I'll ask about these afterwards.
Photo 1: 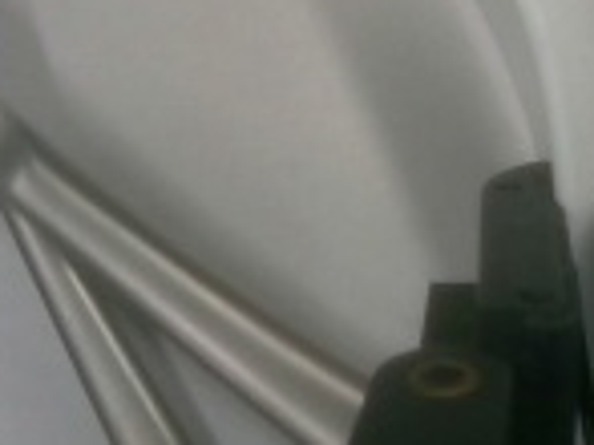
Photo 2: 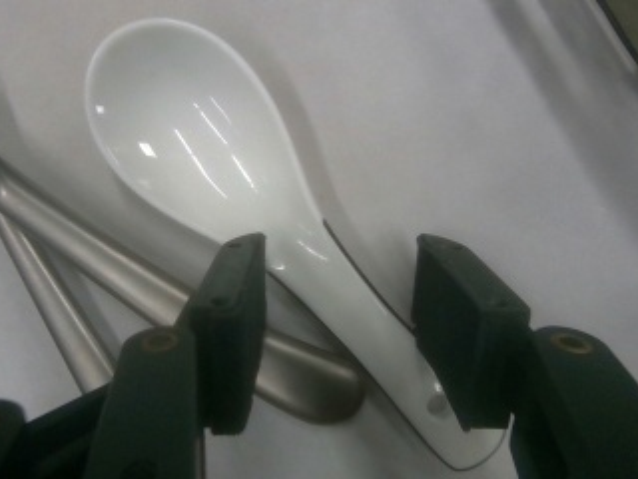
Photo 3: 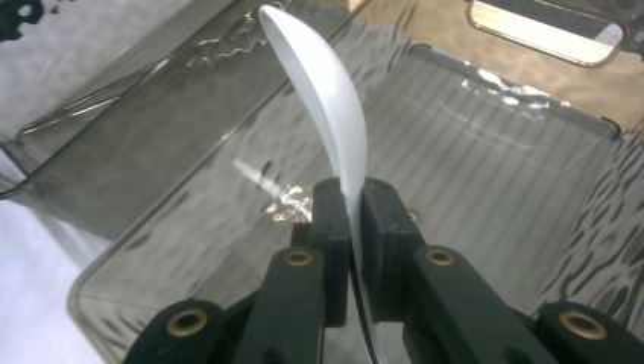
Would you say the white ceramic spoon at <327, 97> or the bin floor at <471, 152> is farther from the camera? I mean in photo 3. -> bin floor
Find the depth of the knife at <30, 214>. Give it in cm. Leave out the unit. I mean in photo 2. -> 11
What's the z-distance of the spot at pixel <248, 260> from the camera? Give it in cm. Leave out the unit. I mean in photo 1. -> 15
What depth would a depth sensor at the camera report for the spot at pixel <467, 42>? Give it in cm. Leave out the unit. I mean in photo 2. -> 12
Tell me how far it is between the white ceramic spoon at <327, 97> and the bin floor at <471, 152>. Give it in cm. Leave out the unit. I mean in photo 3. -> 15
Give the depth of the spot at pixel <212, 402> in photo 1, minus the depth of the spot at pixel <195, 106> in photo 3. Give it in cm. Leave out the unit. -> -5
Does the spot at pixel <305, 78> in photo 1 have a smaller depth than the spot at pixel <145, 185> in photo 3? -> yes
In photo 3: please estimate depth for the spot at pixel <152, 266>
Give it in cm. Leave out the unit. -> 15
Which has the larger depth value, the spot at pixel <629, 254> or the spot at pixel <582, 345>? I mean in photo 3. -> spot at pixel <629, 254>
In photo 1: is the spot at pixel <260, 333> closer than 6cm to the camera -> no
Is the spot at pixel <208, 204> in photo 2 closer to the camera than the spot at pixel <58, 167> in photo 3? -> yes
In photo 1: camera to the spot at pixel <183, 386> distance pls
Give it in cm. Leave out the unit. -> 15
